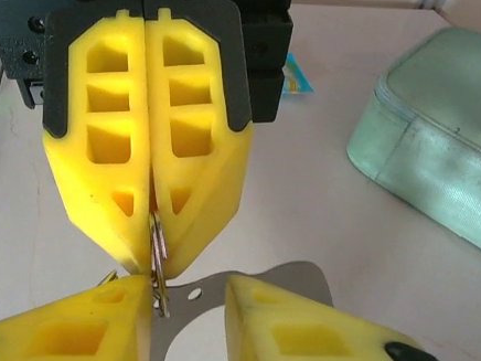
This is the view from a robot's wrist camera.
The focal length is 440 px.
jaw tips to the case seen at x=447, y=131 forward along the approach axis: 26.3 cm
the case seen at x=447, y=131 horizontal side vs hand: Right
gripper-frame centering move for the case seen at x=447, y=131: Right 21.9 cm, down 8.6 cm
